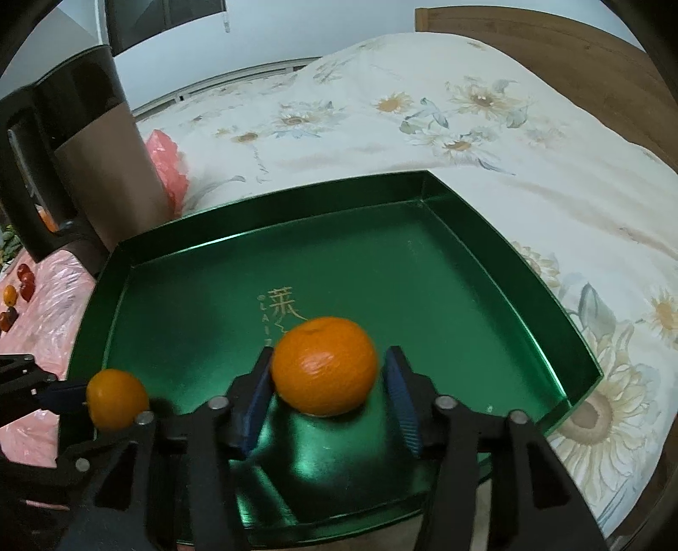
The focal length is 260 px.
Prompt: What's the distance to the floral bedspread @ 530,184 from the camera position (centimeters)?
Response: I'd estimate 23.2 centimeters.

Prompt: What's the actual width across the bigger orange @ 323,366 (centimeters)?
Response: Something like 4.3 centimeters.

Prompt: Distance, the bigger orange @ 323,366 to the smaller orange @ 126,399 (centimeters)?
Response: About 9.8 centimeters apart.

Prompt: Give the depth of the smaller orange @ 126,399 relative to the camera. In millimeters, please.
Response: About 86 millimeters from the camera.

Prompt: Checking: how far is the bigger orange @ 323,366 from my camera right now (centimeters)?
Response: That's 9.2 centimeters.

